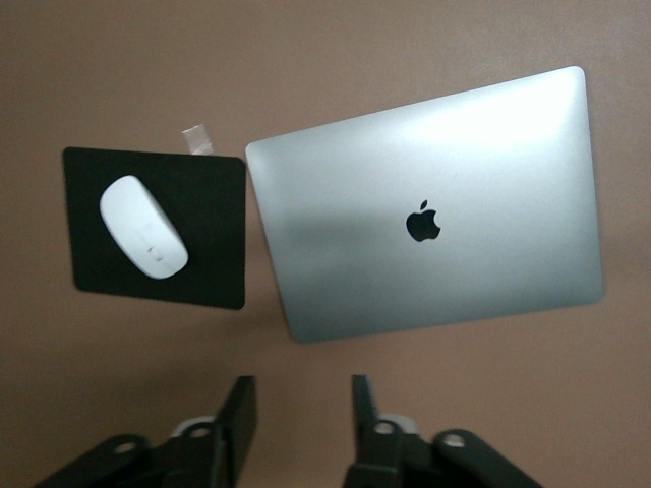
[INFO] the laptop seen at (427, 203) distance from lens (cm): 37
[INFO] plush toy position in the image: not in frame
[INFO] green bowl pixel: not in frame
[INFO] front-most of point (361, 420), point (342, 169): point (361, 420)
